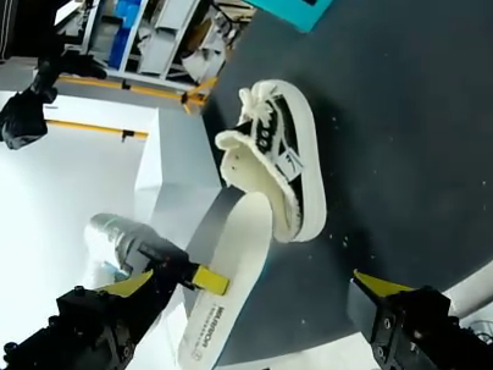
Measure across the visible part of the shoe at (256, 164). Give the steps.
Real size: about 13.9 cm
Opposite edges: (220, 170), (318, 156)
Size in pixels = sqrt((318 - 220)^2 + (170 - 156)^2) = 99 px
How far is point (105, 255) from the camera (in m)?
0.393
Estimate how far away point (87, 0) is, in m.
1.383
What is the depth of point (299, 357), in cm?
128.8
